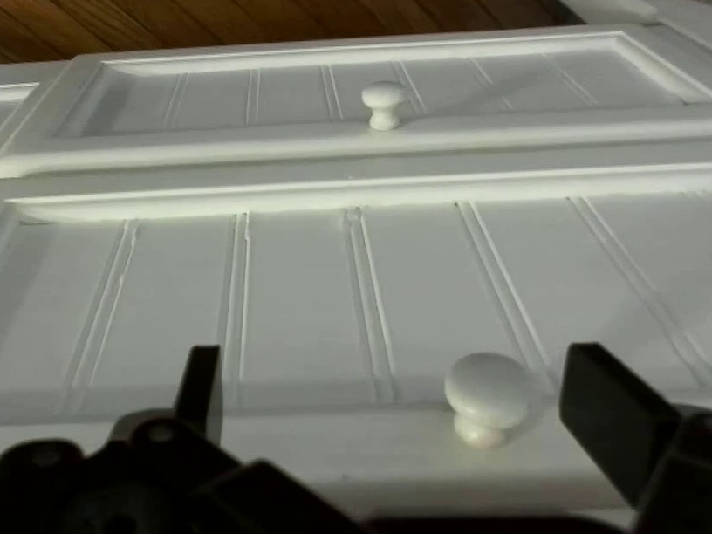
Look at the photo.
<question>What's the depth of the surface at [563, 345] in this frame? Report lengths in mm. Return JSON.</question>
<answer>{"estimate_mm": 253}</answer>
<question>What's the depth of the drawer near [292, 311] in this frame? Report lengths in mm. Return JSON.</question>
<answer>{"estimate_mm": 269}</answer>
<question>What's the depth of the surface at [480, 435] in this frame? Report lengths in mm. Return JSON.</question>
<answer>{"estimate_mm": 199}</answer>
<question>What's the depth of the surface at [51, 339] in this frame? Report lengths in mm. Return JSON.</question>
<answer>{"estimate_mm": 248}</answer>
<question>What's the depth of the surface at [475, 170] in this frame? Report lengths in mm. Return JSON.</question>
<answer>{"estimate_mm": 356}</answer>
